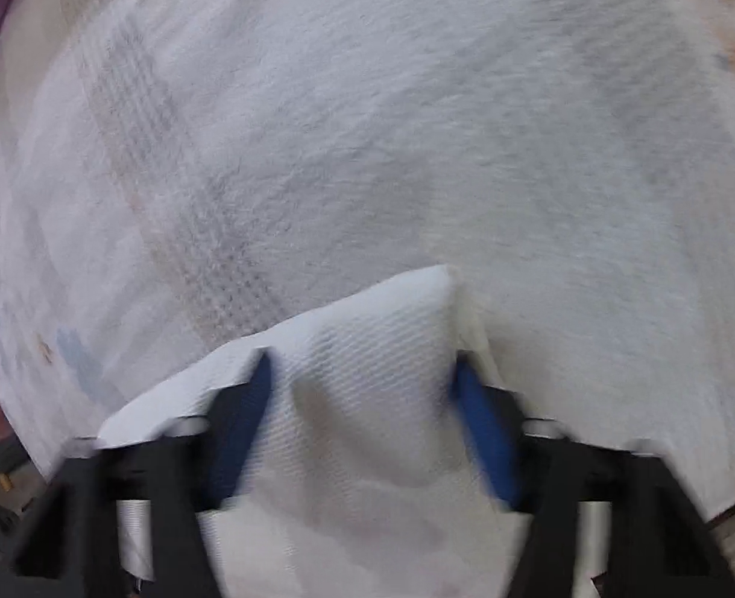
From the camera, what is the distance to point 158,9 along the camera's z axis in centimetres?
14.8

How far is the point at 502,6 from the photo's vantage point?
0.340 feet

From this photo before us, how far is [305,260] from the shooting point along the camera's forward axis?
16.6 centimetres

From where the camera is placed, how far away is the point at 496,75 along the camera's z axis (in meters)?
0.115

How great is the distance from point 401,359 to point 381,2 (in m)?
0.139

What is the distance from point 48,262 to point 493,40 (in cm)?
38.7

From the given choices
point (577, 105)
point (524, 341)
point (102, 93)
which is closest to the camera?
point (577, 105)

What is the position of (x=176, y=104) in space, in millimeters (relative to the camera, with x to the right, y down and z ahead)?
(-104, -104, 163)

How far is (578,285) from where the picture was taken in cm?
13.2

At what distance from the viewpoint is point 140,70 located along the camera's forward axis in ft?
0.540

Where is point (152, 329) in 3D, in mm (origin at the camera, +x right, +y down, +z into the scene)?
(-142, 23, 217)

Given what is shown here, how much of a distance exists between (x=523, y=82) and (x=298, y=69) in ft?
0.311

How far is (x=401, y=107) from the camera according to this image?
0.430 feet

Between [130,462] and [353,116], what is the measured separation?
14.1 centimetres

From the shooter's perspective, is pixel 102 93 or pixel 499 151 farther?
pixel 102 93

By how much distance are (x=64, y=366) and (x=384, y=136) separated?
15.65 inches

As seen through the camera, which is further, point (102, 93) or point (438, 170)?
point (102, 93)

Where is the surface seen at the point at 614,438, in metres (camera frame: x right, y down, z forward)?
(0.121, 0.072, 0.146)

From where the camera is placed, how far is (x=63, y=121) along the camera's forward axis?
7.98 inches

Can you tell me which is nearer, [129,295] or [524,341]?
[524,341]

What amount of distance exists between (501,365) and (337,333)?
0.252 ft

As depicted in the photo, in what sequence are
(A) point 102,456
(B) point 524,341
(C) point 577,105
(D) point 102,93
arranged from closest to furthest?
(A) point 102,456 < (C) point 577,105 < (B) point 524,341 < (D) point 102,93

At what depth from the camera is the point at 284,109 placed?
0.146m
